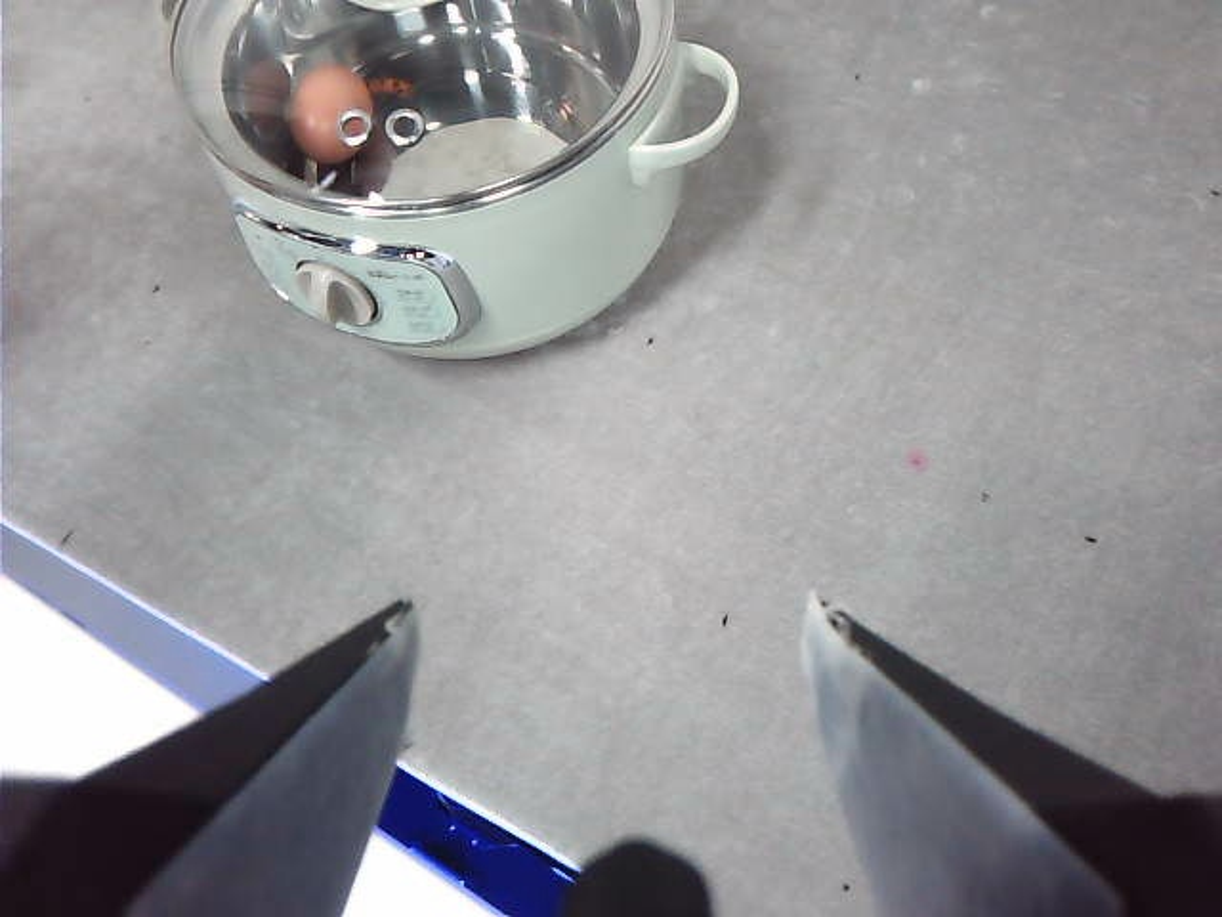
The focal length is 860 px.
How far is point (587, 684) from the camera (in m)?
0.41
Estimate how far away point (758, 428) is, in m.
0.46
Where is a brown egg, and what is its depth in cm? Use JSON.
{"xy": [327, 102], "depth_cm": 45.5}
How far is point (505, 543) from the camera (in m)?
0.44
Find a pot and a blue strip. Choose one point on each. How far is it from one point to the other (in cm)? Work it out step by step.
Pot: pixel (459, 209), depth ~ 36.8 cm
Blue strip: pixel (451, 833), depth ~ 38.6 cm
Difference across the image ~ 27.5 cm
Depth difference = 38.6 - 36.8 = 1.8 cm
Straight-line distance = sqrt(difference across the image**2 + depth difference**2) = sqrt(27.5**2 + 1.8**2) = 27.6 cm
